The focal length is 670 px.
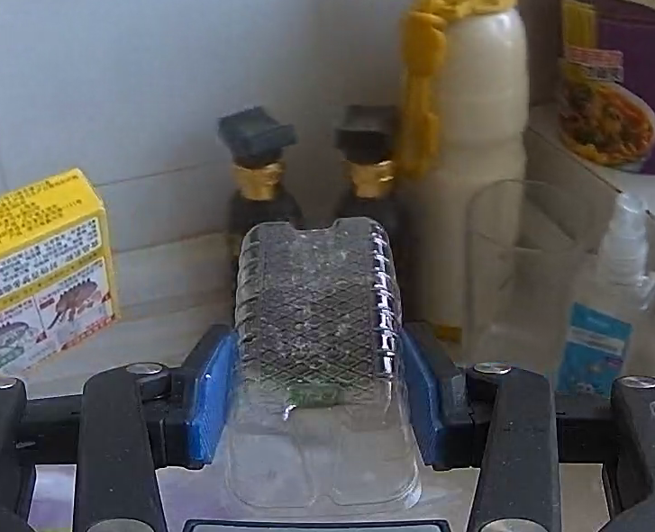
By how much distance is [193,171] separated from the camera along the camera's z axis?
35.1 cm

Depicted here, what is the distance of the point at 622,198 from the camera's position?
0.784 ft

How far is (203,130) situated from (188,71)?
3.3 centimetres

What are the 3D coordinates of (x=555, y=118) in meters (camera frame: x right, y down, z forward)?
(0.125, -0.078, 0.348)

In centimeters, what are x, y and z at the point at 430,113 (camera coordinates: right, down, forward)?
(4.5, -6.6, 28.6)

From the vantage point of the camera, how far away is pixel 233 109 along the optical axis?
0.34m

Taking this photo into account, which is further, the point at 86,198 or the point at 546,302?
the point at 546,302

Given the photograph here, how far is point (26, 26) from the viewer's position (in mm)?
287

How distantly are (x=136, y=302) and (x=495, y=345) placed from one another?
0.20 meters

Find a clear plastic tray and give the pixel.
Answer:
(314, 320)

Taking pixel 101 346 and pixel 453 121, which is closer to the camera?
pixel 453 121

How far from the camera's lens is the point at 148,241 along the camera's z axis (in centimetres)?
36.4

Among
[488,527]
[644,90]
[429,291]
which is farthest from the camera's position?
[429,291]

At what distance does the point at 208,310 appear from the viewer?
1.236ft

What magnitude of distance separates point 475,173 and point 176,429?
23.9 cm

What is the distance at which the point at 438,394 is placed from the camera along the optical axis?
98 mm

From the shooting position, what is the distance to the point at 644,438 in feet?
0.24

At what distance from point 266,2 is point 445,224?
0.14 meters
